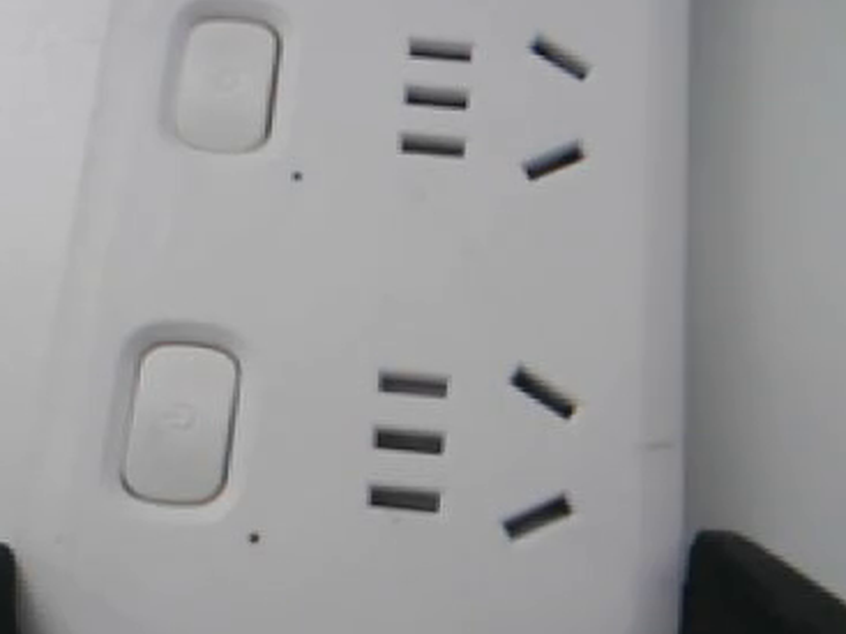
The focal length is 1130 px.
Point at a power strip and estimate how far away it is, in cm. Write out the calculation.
Location: (353, 512)
Edge pixels: (63, 310), (681, 316)
Size in the image = √((681 − 63)² + (316 − 310)²) = 618 px
True size ≈ 6.1 cm
Depth = focal length × true size / size in the image = 1130 × 6.1 / 618 = 11.2 cm
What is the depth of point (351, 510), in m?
0.105
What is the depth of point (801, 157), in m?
0.162
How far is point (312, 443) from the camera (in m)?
0.106
